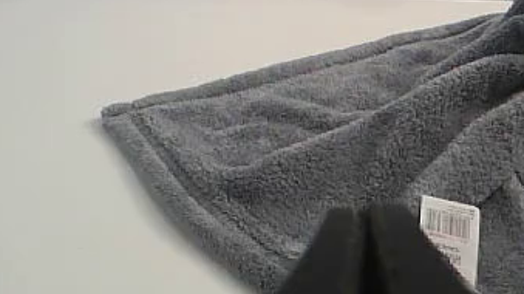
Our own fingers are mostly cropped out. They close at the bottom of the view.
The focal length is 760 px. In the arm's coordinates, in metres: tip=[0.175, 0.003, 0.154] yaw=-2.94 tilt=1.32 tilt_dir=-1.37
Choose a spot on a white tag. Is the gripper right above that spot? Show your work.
White tag: at (450, 225)
Spot straight below the gripper: below the image
Gap right in the image ≈ 0.050 m
Gap up in the image ≈ 0.209 m
Image right, in the arm's axes = (cos(yaw), sin(yaw)) = (cos(-2.94), sin(-2.94)) = (-0.980, -0.200)
Image up, in the arm's axes = (-sin(yaw), cos(yaw)) = (0.200, -0.980)
Move = gap right · image right + gap up · image up = 0.050 · (-0.980, -0.200) + 0.209 · (0.200, -0.980) = (-0.007, -0.215) m
New position = tip + move = (0.175, 0.003) + (-0.007, -0.215) = (0.168, -0.212) m
Distance to move = √((-0.007)² + (-0.215)²) = 0.215 m
Lined up (within 0.02 m)? 0.215 ≥ 0.02, so no
